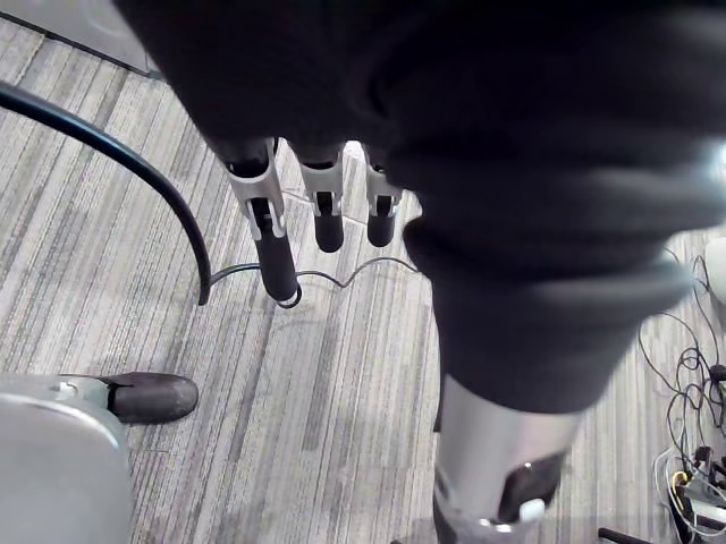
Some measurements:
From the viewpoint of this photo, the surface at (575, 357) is 60 millimeters away.
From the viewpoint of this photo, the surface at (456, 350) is 68 millimeters away.
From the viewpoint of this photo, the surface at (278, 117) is 79 millimeters away.
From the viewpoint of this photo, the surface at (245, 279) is 589 millimeters away.
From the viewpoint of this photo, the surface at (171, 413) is 509 millimeters away.
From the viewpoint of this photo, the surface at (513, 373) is 62 millimeters away.
